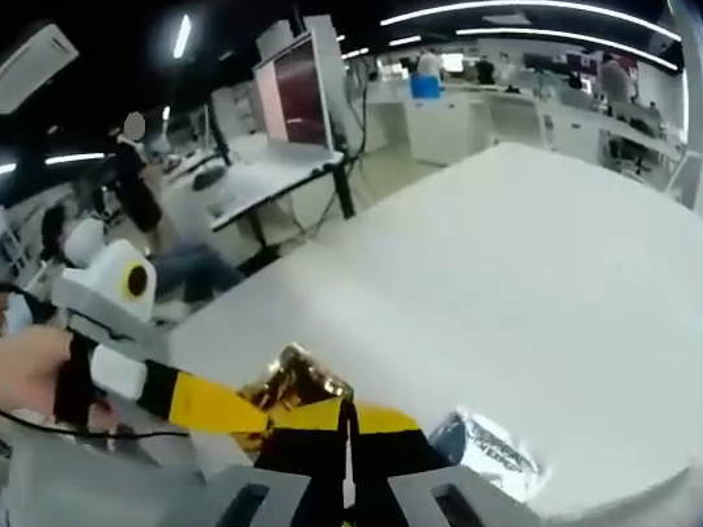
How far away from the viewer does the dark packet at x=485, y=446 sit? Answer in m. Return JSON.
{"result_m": 0.180}
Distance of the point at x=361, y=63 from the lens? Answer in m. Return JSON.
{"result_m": 3.815}
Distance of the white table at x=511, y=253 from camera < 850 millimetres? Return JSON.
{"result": true}
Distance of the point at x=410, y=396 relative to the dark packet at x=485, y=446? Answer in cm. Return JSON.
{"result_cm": 9.0}
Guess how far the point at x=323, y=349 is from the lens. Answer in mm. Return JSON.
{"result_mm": 315}
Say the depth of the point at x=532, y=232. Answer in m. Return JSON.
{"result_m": 0.407}
